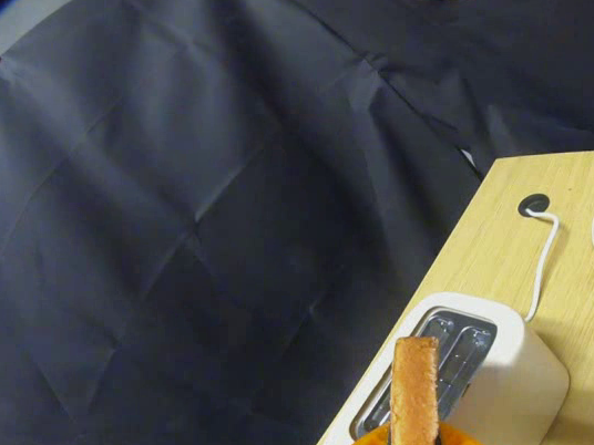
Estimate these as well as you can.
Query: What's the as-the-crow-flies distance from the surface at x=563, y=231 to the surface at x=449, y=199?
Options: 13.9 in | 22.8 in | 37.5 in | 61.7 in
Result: 22.8 in
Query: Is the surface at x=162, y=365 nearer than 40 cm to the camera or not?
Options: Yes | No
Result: No
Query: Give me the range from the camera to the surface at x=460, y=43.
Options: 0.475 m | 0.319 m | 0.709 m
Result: 0.709 m
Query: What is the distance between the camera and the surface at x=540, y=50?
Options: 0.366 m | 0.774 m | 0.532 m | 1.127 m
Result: 0.532 m
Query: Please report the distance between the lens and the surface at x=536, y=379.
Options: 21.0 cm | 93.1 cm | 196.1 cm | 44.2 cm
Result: 21.0 cm
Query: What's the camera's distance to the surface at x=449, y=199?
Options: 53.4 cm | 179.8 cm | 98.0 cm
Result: 98.0 cm
